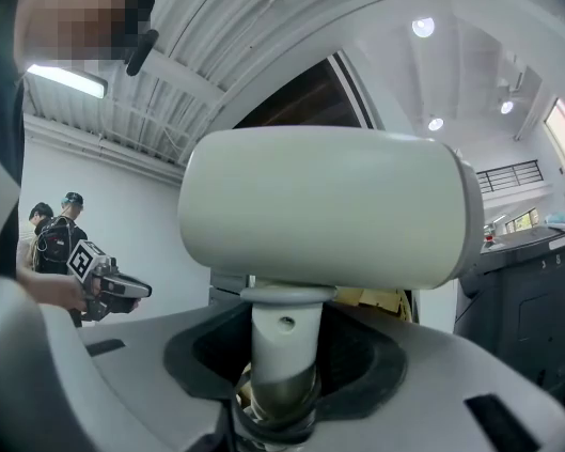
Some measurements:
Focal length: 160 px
**Question:** How far is the white hair dryer seen at <324, 212> from me, looking through this camera? Reply in plain English.
**Answer:** Estimated at 0.06m.

**Question:** distance camera the point at <159, 146>
Reply in plain English.
**Answer:** It's about 1.98m away.

**Question:** Tell me the distance from the camera to the point at <151, 228>. Reply in plain English.
**Answer:** 1.94m.

**Question:** need distance the white hair dryer seen at <324, 212> to the point at <206, 97>
Reply in plain English.
**Answer:** Around 1.85m, point to point.

**Question:** How far are the point at <156, 255> and the point at <170, 110> from each other? Reply in plain English.
**Answer:** Roughly 1.89m.

**Question:** Let me know whether the point at <156, 255> is farther from the camera than 4.6m. True or false?
**Answer:** false

